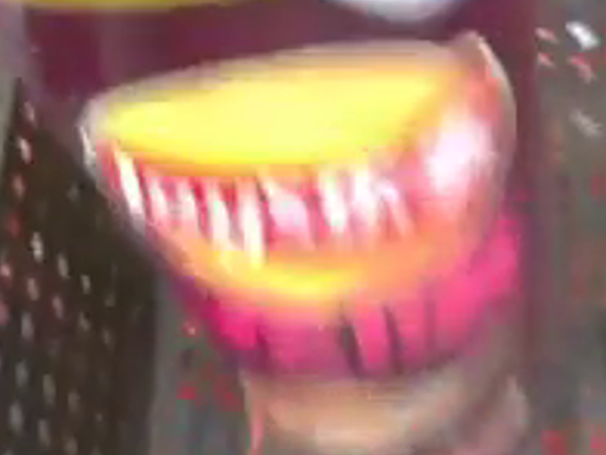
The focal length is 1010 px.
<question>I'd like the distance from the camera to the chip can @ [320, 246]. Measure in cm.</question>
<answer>12.9 cm</answer>
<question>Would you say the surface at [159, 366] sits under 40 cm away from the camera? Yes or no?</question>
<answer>yes</answer>
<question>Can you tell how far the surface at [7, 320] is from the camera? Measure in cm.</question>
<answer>24.3 cm</answer>
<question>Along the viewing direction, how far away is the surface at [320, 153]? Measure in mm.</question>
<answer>115 mm</answer>
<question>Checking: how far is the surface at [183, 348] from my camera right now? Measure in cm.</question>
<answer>30.2 cm</answer>
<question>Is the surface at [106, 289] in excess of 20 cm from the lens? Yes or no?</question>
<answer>yes</answer>
